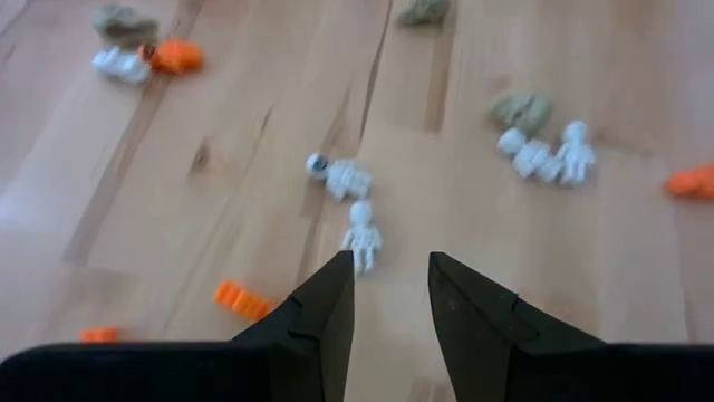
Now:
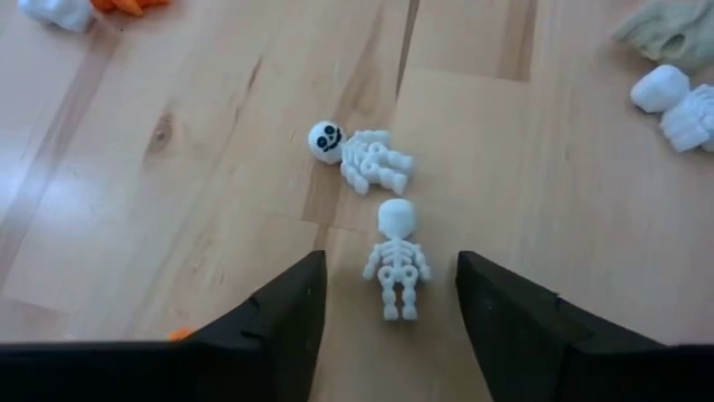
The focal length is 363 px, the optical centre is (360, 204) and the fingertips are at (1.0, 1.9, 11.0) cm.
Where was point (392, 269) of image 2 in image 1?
[359, 241]
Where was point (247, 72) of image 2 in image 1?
[261, 117]
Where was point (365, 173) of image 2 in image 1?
[342, 186]
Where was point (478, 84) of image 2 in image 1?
[412, 135]
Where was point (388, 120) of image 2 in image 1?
[356, 152]
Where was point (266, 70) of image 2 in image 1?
[274, 117]
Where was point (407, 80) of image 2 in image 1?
[368, 129]
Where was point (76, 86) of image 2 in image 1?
[133, 124]
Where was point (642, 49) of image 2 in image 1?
[502, 118]
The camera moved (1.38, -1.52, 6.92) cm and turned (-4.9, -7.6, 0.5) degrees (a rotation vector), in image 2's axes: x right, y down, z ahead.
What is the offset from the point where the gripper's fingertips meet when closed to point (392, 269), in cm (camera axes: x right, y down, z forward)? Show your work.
Match in image 1: (359, 241)
Lens distortion: small
With the camera's turn undone = (359, 241) rotated by (4.9, 7.6, -0.5) degrees = (408, 210)
Parallax in y = 210 - 269 = -59 px
Pixels from centre = 210 - 204 = 6 px
Depth = (focal length * move down - pixels from centre * move ahead) / parallax = (363 * (-1.52) - 6 * 6.92) / (-59) = (-551.76 - 41.52) / (-59) = -593.28 / (-59) = 10.1 cm
Right of the camera = (x - centre x) * depth / focal length = (392 - 360) * 10.1 / 363 = 0.9 cm
Down from the camera = (y - centre y) * depth / focal length = (269 - 204) * 10.1 / 363 = 1.8 cm
Offset = (right, down, depth) - fingertips = (0.9, 1.8, 10.1) - (1.0, 1.9, 11.0) = (-0.1, -0.1, -0.9) cm
Between the fingers? yes
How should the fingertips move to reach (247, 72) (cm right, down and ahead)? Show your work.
Match in image 1: (261, 117)
Lens distortion: small
With the camera's turn undone = (261, 117) rotated by (4.9, 7.6, -0.5) degrees = (309, 87)
Parallax in x = 309 - 247 = 62 px
Pixels from centre = 309 - 360 = -51 px
Depth = (focal length * move right - pixels from centre * move ahead) / parallax = (363 * 1.38 - (-51) * 6.92) / 62 = (500.94 - (-352.92)) / 62 = 853.86 / 62 = 13.8 cm
Right of the camera = (x - centre x) * depth / focal length = (247 - 360) * 13.8 / 363 = -4.3 cm
Down from the camera = (y - centre y) * depth / focal length = (72 - 204) * 13.8 / 363 = -5.0 cm
Offset = (right, down, depth) - fingertips = (-4.3, -5.0, 13.8) - (1.0, 1.9, 11.0) = (-5.3, -6.9, 2.8) cm
Between the fingers? no
